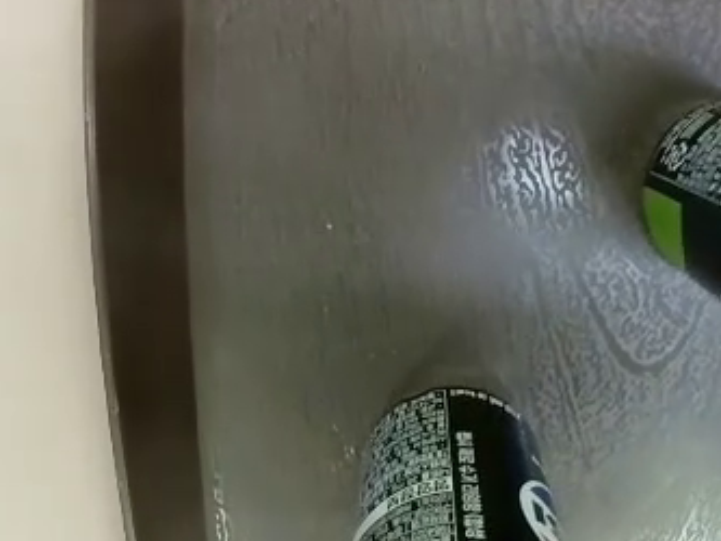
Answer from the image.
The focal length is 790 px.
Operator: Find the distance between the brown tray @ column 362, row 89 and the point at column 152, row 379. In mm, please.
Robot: 99
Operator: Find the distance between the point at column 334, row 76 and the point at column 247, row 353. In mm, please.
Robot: 83
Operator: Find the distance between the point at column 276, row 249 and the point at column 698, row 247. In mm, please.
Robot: 112
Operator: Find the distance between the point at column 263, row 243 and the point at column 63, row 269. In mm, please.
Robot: 62
